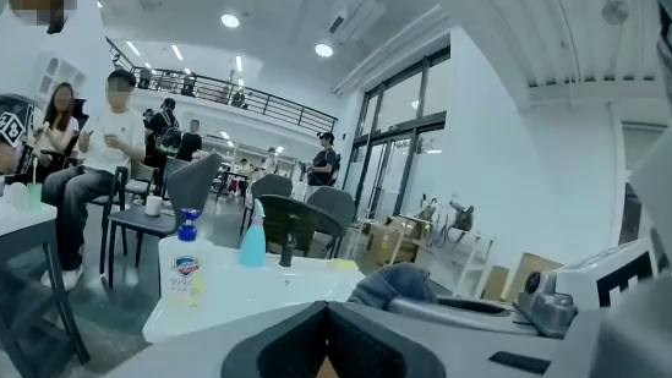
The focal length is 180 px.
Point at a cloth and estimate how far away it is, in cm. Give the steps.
Location: (392, 286)
Endpoints: (388, 265), (392, 301)
Apparent size = sqrt((392 - 388)**2 + (301 - 265)**2) = 36 px
Physical size ~ 2.9 cm
Depth = focal length * physical size / apparent size = 180 * 2.9 / 36 = 14.5 cm
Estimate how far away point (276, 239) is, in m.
0.961
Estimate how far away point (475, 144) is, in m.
2.077
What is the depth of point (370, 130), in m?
4.989
